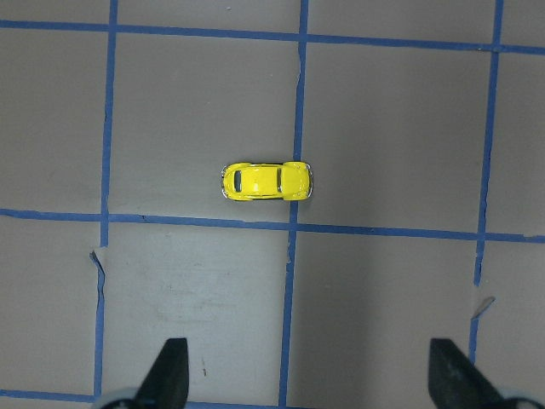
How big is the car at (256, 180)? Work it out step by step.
Real size ≈ 11.1 cm
Opposite edges: (221, 181), (311, 180)
Apparent size = sqrt((311 - 221)^2 + (181 - 180)^2) = 90 px
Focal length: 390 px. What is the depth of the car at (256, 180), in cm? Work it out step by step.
Distance from the camera = focal length * real size / apparent size = 390 * 11.1 / 90 = 48.1 cm
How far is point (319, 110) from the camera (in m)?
0.50
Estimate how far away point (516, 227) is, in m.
0.50
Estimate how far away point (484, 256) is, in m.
0.51
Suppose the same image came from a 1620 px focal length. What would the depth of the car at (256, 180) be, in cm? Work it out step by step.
Distance from the camera = focal length * real size / apparent size = 1620 * 11.1 / 90 = 199.8 cm
